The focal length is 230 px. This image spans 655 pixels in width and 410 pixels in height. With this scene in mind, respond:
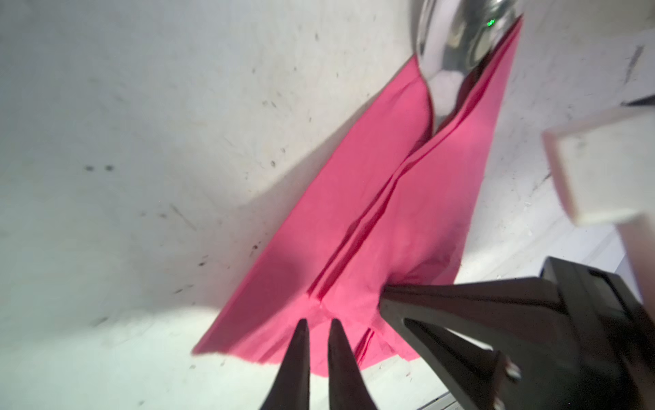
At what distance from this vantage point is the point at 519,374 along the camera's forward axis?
92mm

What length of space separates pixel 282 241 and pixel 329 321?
0.183ft

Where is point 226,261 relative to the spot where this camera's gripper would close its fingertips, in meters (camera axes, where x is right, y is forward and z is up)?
(-0.039, 0.003, 0.028)

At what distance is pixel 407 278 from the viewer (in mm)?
140

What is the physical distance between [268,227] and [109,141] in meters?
0.06

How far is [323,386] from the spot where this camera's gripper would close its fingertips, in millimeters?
91

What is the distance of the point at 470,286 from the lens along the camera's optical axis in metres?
0.12

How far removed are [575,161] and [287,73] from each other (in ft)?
0.31

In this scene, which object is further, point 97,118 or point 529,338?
point 529,338

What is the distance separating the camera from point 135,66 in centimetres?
6.4

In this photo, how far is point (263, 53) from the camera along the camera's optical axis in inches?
2.98

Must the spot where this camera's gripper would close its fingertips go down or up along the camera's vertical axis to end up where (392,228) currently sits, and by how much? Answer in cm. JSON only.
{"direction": "up", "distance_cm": 3.8}

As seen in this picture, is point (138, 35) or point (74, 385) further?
point (74, 385)

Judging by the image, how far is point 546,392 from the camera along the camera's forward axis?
0.278 feet

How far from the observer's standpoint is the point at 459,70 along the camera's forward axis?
0.10 meters

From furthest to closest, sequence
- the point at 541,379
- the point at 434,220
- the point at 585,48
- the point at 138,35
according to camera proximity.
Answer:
1. the point at 585,48
2. the point at 434,220
3. the point at 541,379
4. the point at 138,35

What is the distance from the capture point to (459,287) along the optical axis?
0.400 feet

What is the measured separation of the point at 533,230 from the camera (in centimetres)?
21.2

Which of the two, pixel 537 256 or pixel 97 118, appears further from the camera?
pixel 537 256

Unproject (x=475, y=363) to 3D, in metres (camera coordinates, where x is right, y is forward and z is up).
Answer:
(0.083, 0.124, -0.081)

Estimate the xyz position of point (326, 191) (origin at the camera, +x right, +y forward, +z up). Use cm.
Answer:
(0.2, 10.1, 0.4)

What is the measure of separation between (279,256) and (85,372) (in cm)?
8.3

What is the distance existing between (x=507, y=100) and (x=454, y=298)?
0.11m

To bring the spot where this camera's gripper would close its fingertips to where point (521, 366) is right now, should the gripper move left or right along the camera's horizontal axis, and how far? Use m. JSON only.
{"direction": "right", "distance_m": 0.079}

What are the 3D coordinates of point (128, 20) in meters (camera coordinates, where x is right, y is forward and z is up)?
(-0.051, 0.061, 0.045)

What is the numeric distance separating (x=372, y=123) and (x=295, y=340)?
0.274 ft

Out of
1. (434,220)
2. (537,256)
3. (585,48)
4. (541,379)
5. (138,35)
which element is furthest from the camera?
(537,256)
